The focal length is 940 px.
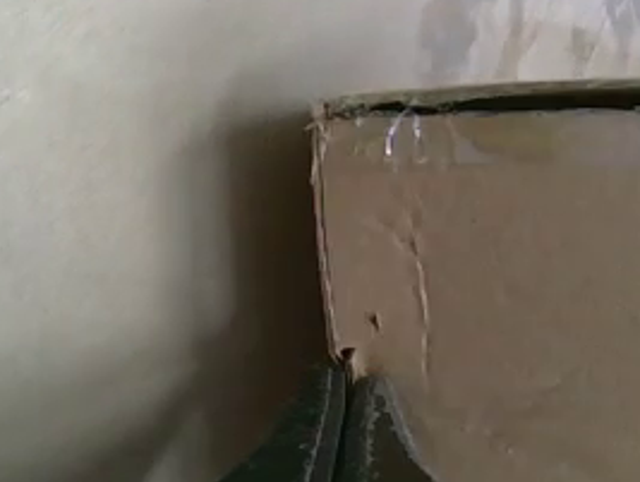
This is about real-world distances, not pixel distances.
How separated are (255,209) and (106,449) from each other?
50 mm

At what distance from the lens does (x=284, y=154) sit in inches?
6.89

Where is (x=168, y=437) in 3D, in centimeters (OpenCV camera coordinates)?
(-2.4, 3.2, 15.2)

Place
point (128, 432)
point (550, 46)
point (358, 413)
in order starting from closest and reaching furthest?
point (358, 413), point (128, 432), point (550, 46)

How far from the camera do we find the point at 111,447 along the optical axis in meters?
0.141

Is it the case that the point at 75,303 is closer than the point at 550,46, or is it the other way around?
the point at 75,303

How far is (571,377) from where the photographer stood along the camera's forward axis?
14.0 cm

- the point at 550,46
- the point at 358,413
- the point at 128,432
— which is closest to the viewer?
the point at 358,413

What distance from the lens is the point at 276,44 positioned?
0.170 m

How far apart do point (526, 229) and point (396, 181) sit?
0.021 m

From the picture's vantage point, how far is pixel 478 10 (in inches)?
9.82

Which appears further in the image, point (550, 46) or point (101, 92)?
point (550, 46)

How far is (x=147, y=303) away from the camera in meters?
0.146

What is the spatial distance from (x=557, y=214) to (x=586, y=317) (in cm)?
1.6

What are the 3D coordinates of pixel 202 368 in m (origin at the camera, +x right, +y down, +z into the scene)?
(-0.019, 0.021, 0.159)

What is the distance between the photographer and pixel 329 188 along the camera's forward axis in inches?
5.60

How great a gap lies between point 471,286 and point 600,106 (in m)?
0.034

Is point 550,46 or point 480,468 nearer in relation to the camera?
point 480,468

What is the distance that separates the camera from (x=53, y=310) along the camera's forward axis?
0.130 m

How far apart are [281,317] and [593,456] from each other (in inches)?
2.52

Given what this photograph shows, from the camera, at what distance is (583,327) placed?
0.453ft

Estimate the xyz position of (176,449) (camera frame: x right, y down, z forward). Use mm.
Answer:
(-23, 34, 155)

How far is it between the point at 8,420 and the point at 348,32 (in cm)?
10.5
